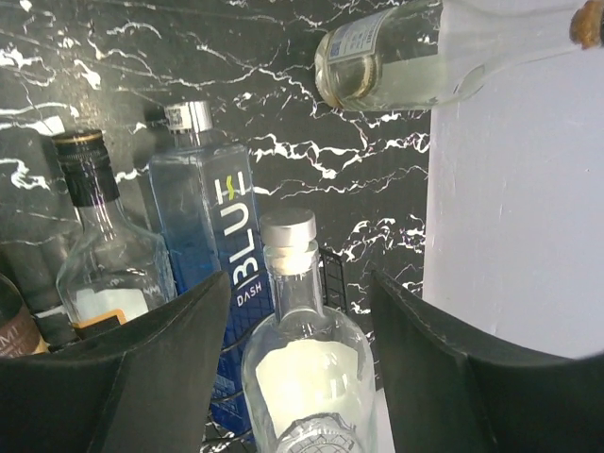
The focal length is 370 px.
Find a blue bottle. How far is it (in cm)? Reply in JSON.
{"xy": [202, 186], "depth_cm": 26.7}
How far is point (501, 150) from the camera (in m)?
0.461
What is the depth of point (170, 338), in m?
0.084
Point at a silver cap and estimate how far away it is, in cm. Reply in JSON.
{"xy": [290, 226], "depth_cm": 20.7}
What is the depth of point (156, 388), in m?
0.076
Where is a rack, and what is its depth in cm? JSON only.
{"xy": [219, 439], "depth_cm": 34.9}
